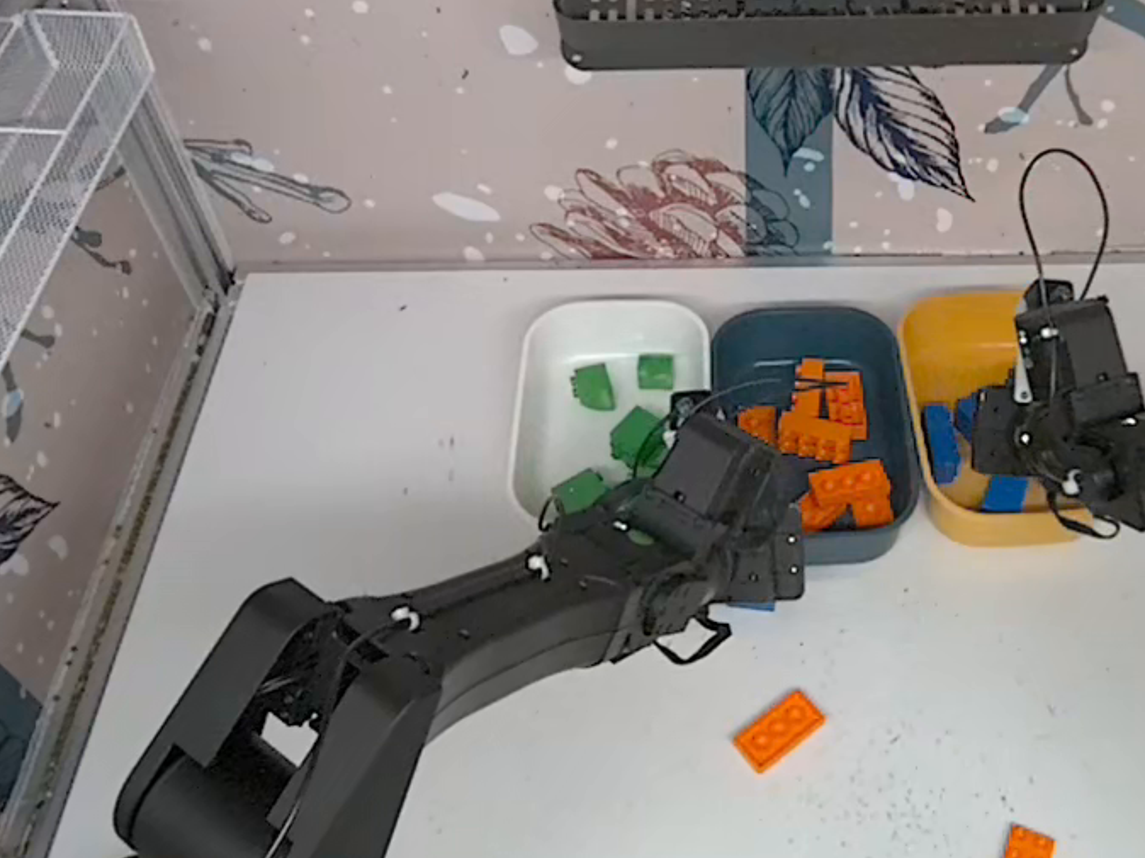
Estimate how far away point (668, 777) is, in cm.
90.3
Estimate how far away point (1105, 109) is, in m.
1.16
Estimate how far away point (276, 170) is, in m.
1.19
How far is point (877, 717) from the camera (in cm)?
92.8
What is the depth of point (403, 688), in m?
0.48
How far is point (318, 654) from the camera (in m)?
0.52
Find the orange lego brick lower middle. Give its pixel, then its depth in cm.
(862, 486), 104.1 cm
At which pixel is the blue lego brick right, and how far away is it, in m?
(945, 476), 1.054 m
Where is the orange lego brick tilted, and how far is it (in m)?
(790, 721), 0.920 m
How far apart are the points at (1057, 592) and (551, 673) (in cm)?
49.9
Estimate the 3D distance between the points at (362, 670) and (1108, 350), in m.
0.51
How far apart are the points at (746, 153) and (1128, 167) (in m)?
0.37
